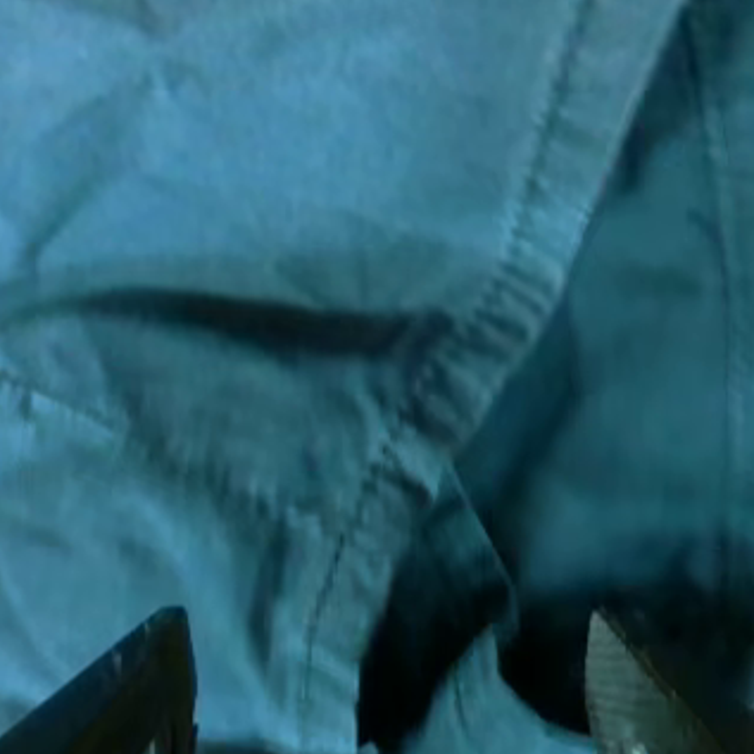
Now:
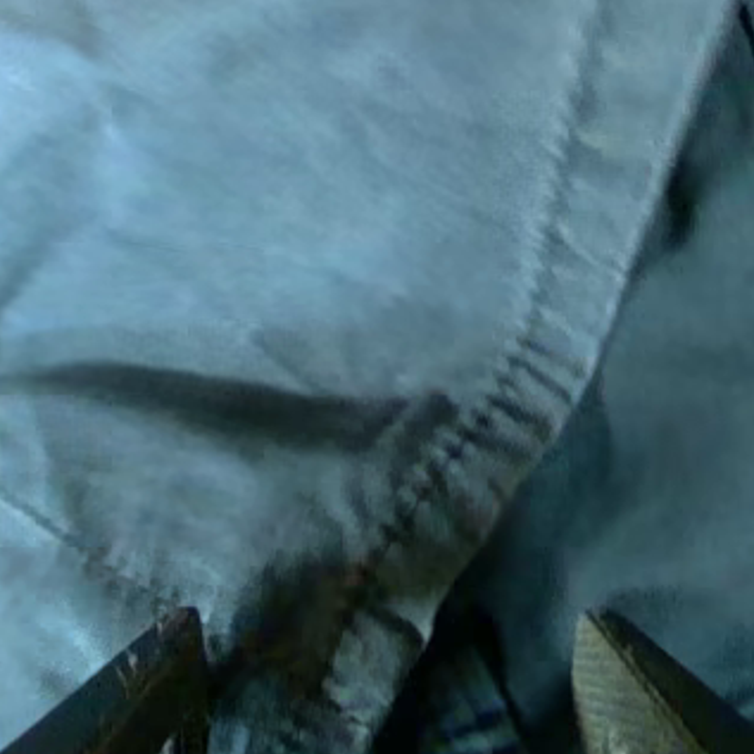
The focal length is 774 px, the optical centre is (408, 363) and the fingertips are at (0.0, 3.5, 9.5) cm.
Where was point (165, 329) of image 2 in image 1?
[196, 260]
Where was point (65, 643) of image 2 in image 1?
[136, 517]
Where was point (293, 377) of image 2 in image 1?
[313, 298]
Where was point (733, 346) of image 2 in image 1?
[670, 267]
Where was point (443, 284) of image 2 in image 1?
[441, 222]
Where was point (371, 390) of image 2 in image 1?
[380, 308]
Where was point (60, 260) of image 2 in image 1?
[100, 202]
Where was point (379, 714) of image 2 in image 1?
[399, 551]
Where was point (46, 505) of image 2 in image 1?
[107, 410]
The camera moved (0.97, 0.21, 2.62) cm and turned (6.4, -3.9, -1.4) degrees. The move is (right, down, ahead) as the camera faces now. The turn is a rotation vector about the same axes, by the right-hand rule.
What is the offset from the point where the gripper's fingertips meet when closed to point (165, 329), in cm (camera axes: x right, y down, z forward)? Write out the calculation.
In image 1: (196, 260)
Lens distortion: small
Without the rotation = (196, 260) rotated by (-6.4, 3.9, 1.4) degrees = (255, 344)
Shift in x = 255 - 165 = 90 px
Pixels from centre = 255 - 408 = -153 px
Depth = (focal length * move right - pixels from centre * move ahead) / shift = (774 * 0.97 - (-153) * 2.62) / 90 = (750.78 - (-400.86)) / 90 = 1151.64 / 90 = 12.8 cm
Right of the camera = (x - centre x) * depth / focal length = (165 - 408) * 12.8 / 774 = -4.0 cm
Down from the camera = (y - centre y) * depth / focal length = (329 - 363) * 12.8 / 774 = -0.6 cm
Offset = (right, down, depth) - fingertips = (-4.0, -0.6, 12.8) - (0.0, 3.5, 9.5) = (-4.0, -4.1, 3.3) cm
Would the fingertips close on that exact spot? no
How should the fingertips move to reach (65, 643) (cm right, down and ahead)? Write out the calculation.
In image 1: (136, 517)
Lens distortion: small
Without the rotation = (136, 517) rotated by (-6.4, 3.9, 1.4) degrees = (182, 599)
Shift in x = 182 - 65 = 117 px
Pixels from centre = 182 - 408 = -226 px
Depth = (focal length * move right - pixels from centre * move ahead) / shift = (774 * 0.97 - (-226) * 2.62) / 117 = (750.78 - (-592.12)) / 117 = 1342.9 / 117 = 11.5 cm
Right of the camera = (x - centre x) * depth / focal length = (65 - 408) * 11.5 / 774 = -5.1 cm
Down from the camera = (y - centre y) * depth / focal length = (643 - 363) * 11.5 / 774 = 4.2 cm
Offset = (right, down, depth) - fingertips = (-5.1, 4.2, 11.5) - (0.0, 3.5, 9.5) = (-5.1, 0.7, 2.0) cm
Would the fingertips close on that exact spot? no
